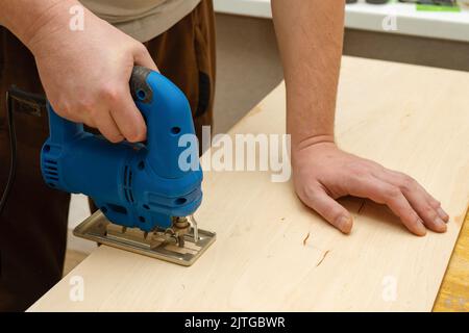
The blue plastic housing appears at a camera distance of one hundred nine centimetres.
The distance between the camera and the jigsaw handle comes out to one hundred four centimetres.
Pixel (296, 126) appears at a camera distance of one hundred thirty-two centimetres.
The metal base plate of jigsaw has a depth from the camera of one hundred sixteen centimetres.
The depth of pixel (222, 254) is one hundred fourteen centimetres.
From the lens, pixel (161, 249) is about one hundred fifteen centimetres away.
